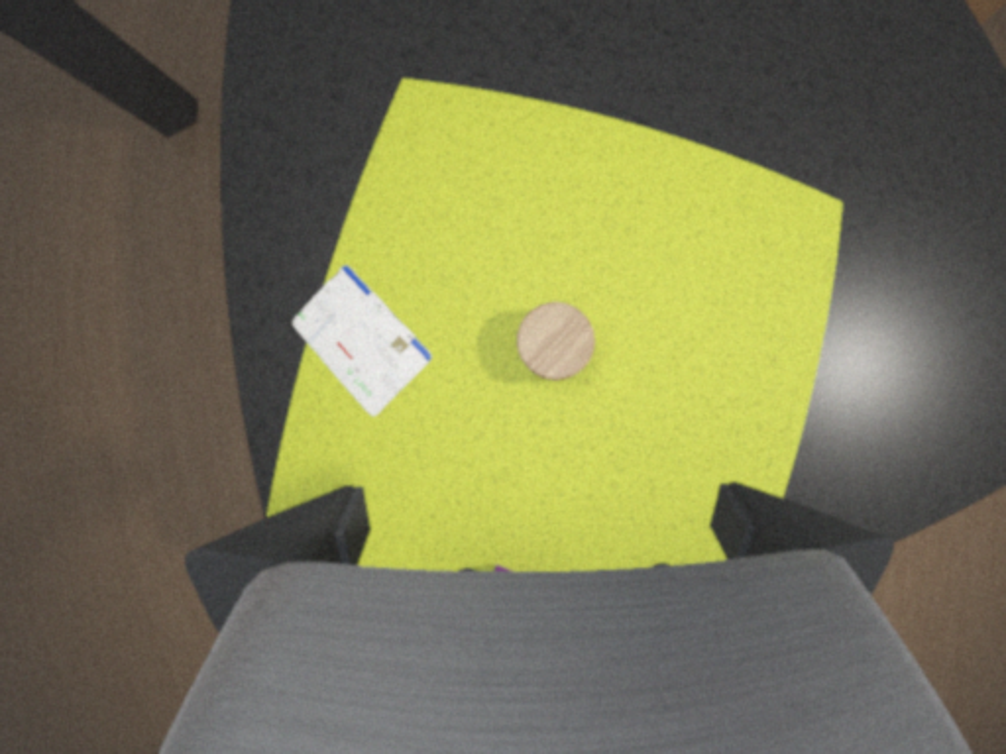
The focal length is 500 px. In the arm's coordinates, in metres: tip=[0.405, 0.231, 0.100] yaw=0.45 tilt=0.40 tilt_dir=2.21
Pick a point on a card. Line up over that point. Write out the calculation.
Card: pixel (360, 340)
Going straight down, the gripper lands at: (546, 446)
Gap right in the picture ≈ -0.117 m
Gap up in the picture ≈ 0.064 m
Picture right, in the arm's axes = (cos(yaw), sin(yaw)) = (cos(0.45), sin(0.45)) = (0.900, 0.435)
Picture up, in the arm's axes = (-sin(yaw), cos(yaw)) = (-0.435, 0.900)
Move = gap right * picture right + gap up * picture up = -0.117 * (0.900, 0.435) + 0.064 * (-0.435, 0.900) = (-0.133, 0.007) m
Target = tip + move = (0.405, 0.231) + (-0.133, 0.007) = (0.272, 0.238) m
Length of the move = sqrt((-0.133)^2 + 0.007^2) = 0.133 m
Lined up already (within 0.02 m)? 0.133 >= 0.02, so no
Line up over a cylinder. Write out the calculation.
Cylinder: pixel (555, 340)
Going straight down, the gripper lands at: (546, 446)
Gap right in the picture ≈ 0.005 m
Gap up in the picture ≈ 0.060 m
Picture right, in the arm's axes = (cos(yaw), sin(yaw)) = (cos(0.45), sin(0.45)) = (0.900, 0.435)
Picture up, in the arm's axes = (-sin(yaw), cos(yaw)) = (-0.435, 0.900)
Move = gap right * picture right + gap up * picture up = 0.005 * (0.900, 0.435) + 0.060 * (-0.435, 0.900) = (-0.022, 0.056) m
Target = tip + move = (0.405, 0.231) + (-0.022, 0.056) = (0.383, 0.287) m
Length of the move = sqrt((-0.022)^2 + 0.056^2) = 0.060 m
Lined up already (within 0.02 m)? 0.060 >= 0.02, so no
